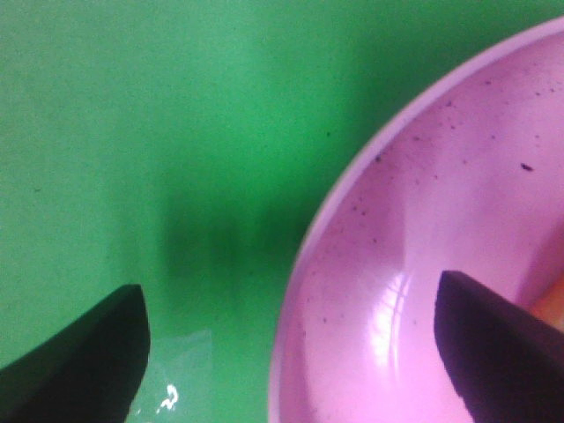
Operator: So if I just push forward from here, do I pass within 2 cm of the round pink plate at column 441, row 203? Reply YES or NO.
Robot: NO
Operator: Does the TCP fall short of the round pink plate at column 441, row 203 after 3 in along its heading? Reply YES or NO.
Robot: NO
